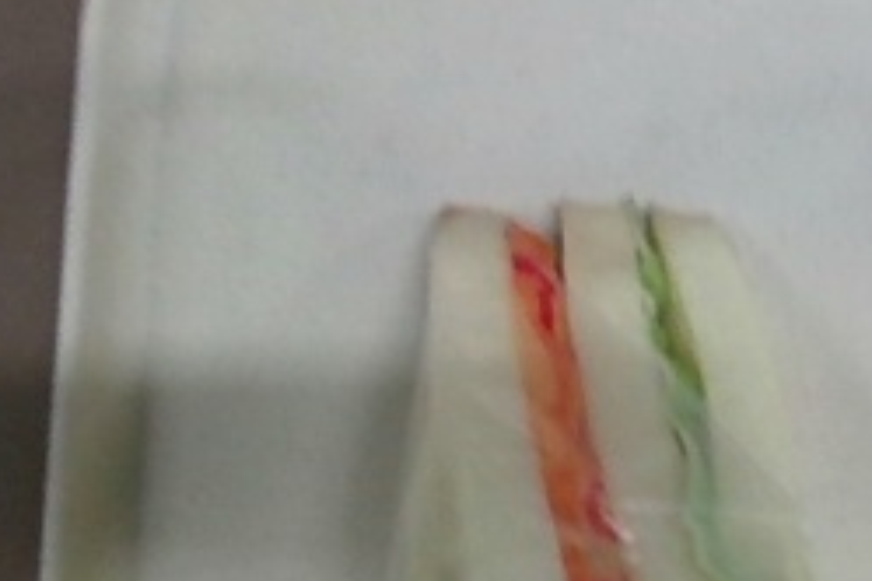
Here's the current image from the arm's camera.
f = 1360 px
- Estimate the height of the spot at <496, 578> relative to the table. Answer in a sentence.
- Its height is 57 mm.
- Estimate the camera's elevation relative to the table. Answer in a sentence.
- The camera is at 231 mm.
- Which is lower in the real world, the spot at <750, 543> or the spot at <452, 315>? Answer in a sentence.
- It's the spot at <452, 315>.
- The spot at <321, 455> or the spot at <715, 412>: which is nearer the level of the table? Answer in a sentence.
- The spot at <321, 455> is lower.
